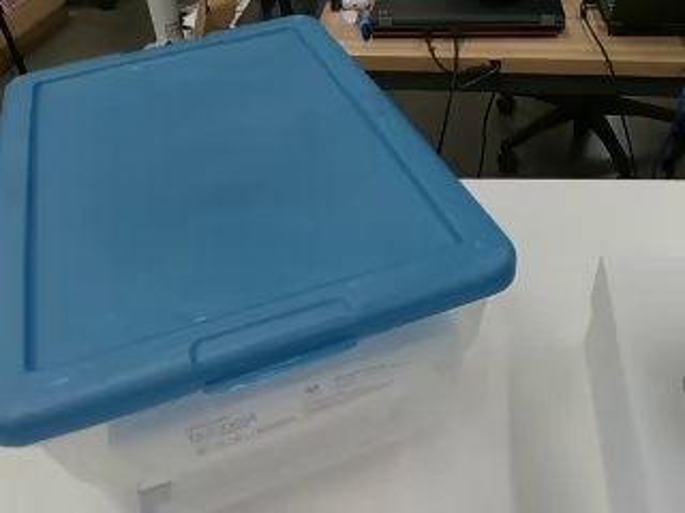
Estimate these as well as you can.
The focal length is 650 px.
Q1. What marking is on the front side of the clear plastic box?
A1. Faint printed text

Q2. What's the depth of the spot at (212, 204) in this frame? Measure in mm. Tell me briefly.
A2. 450 millimeters, roughly.

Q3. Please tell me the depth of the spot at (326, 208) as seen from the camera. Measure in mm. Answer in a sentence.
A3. It's about 437 millimeters away.

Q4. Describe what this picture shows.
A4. A clear plastic storage box with a blue lid sits on a white table, with a wooden desk holding dark electronics and the wheeled base of a chair in the background.

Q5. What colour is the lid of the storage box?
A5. Blue

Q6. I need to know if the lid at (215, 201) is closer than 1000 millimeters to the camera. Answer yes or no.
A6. Yes.

